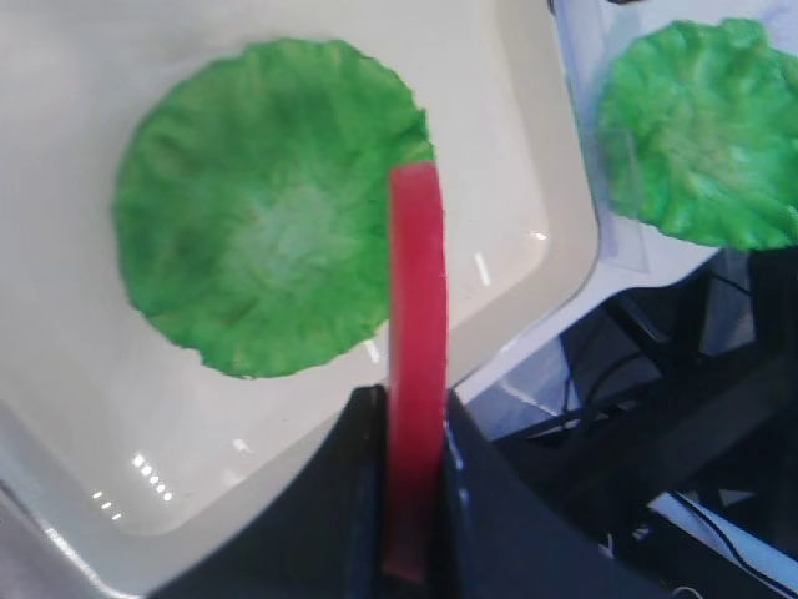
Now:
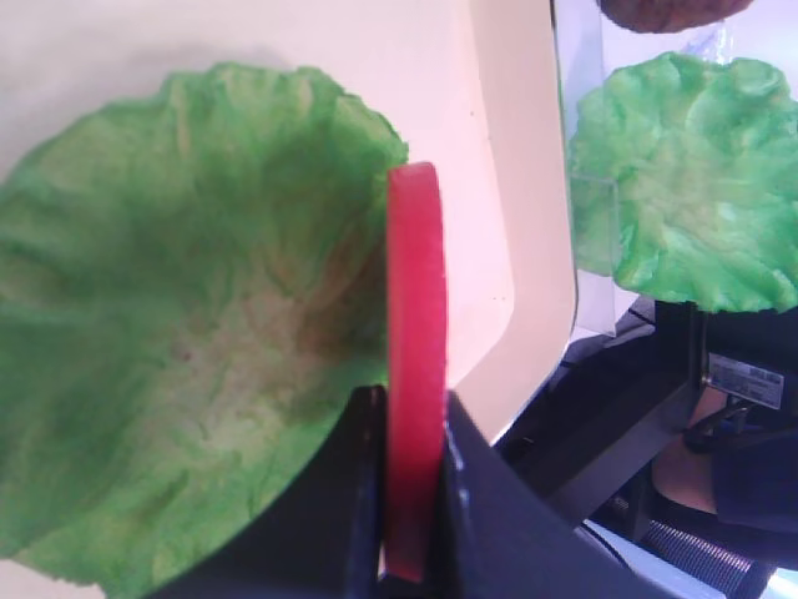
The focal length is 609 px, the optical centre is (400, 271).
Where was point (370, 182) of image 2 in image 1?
[385, 118]
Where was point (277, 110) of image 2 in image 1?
[313, 65]
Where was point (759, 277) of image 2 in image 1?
[778, 214]
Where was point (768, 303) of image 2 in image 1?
[787, 239]
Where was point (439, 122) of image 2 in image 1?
[463, 82]
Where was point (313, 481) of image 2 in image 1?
on the gripper
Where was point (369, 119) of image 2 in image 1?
[383, 73]
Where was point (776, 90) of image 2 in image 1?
[758, 42]
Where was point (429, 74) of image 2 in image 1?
[452, 45]
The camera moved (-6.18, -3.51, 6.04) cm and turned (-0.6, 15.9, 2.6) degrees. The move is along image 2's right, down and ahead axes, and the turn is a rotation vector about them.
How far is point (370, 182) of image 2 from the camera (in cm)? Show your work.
Same point in image 1: (385, 118)
Lens distortion: small
Corrected for the turn = (385, 118) rotated by (0.6, -15.9, -2.6) degrees = (202, 108)
Shift in x = 202 - 370 = -168 px
Pixels from centre = 202 - 400 = -198 px
Depth = (focal length * move right - pixels from centre * move ahead) / shift = (609 * (-6.18) - (-198) * 6.04) / (-168) = (-3763.62 - (-1195.92)) / (-168) = -2567.7 / (-168) = 15.3 cm
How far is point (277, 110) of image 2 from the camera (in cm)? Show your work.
Same point in image 1: (313, 65)
Lens distortion: small
Corrected for the turn = (313, 65) rotated by (0.6, -15.9, -2.6) degrees = (117, 48)
Shift in x = 117 - 277 = -160 px
Pixels from centre = 117 - 400 = -283 px
Depth = (focal length * move right - pixels from centre * move ahead) / shift = (609 * (-6.18) - (-283) * 6.04) / (-160) = (-3763.62 - (-1709.32)) / (-160) = -2054.3 / (-160) = 12.8 cm
